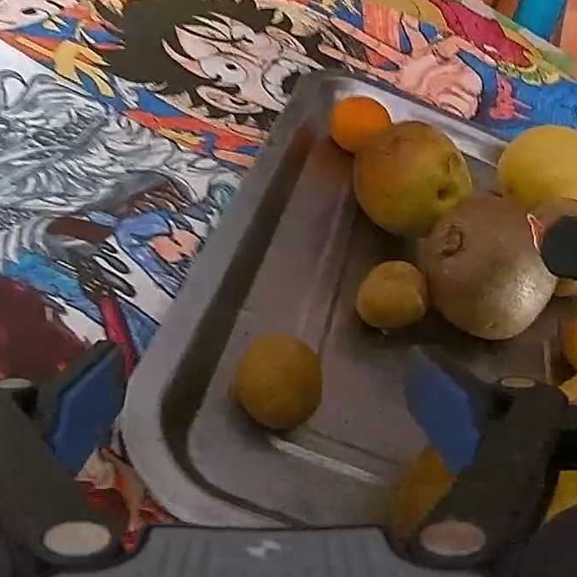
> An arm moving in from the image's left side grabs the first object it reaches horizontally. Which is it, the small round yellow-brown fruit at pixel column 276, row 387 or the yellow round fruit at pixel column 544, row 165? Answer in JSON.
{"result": "the small round yellow-brown fruit"}
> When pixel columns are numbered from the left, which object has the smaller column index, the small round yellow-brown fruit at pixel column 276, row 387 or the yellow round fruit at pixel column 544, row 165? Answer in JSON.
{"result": "the small round yellow-brown fruit"}
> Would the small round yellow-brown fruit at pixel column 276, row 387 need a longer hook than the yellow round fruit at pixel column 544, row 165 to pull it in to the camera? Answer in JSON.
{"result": "no"}
